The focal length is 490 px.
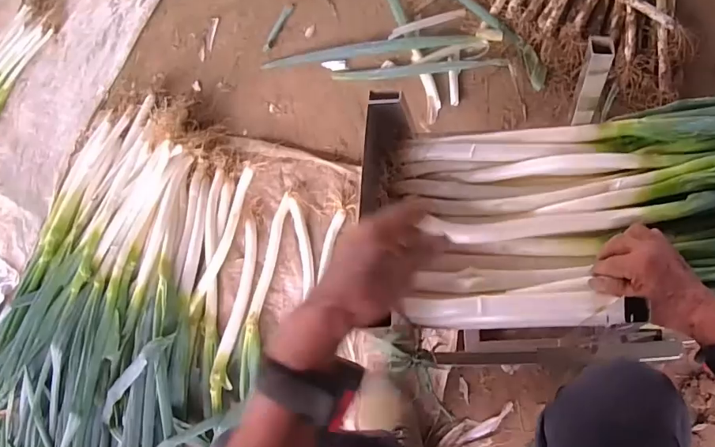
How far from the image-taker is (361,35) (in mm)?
1119

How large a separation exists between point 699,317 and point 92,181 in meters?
1.24

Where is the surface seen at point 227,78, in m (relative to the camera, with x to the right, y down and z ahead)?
(-0.334, -0.354, 1.147)

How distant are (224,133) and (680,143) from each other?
0.92 metres

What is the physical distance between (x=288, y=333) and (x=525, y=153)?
0.40 metres

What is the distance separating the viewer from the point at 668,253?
15.95 inches

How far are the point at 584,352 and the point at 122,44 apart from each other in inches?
59.25

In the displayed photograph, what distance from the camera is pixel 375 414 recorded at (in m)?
0.75

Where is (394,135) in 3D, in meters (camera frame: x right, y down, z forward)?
(0.047, -0.116, 0.641)

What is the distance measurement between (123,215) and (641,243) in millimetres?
975

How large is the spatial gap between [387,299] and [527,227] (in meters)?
0.27

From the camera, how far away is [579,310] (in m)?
0.48

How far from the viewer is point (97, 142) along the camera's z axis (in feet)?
3.67

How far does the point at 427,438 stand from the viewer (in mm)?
762

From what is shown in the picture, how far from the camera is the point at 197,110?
3.709 ft

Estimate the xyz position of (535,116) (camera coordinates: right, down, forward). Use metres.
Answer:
(0.348, -0.219, 0.911)

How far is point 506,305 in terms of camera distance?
1.622 ft

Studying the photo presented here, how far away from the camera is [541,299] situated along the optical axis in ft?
1.60
